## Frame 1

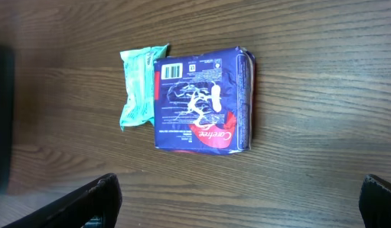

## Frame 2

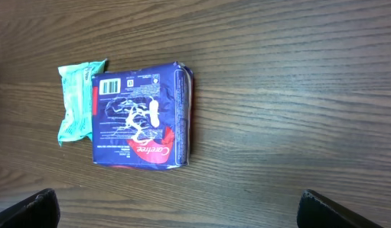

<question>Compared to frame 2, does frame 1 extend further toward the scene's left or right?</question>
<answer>left</answer>
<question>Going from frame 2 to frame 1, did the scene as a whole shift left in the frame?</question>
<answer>no</answer>
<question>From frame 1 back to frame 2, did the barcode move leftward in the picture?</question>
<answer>yes</answer>
